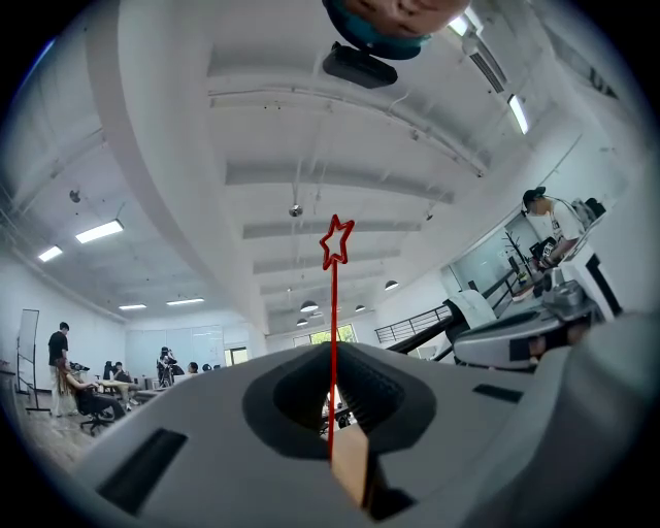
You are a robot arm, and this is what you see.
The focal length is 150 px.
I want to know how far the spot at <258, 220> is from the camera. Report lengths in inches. 114.4in
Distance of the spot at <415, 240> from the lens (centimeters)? 526.5cm
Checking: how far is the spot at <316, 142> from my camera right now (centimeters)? 189.7cm
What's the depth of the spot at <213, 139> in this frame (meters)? 1.350m
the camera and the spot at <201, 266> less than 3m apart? yes
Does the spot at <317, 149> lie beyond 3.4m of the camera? no
